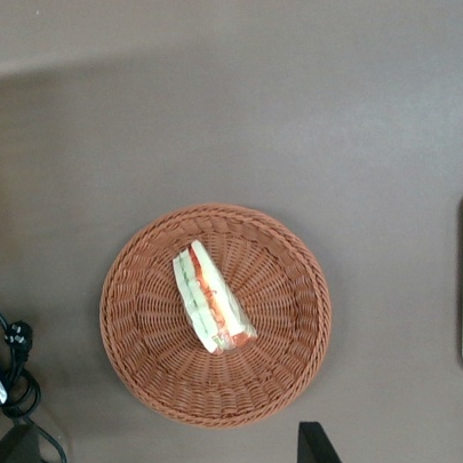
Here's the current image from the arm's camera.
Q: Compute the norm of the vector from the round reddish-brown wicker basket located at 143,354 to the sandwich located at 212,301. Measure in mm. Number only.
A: 157
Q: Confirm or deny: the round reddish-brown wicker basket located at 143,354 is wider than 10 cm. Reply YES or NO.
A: YES
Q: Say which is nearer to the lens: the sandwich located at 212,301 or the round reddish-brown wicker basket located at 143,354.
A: sandwich
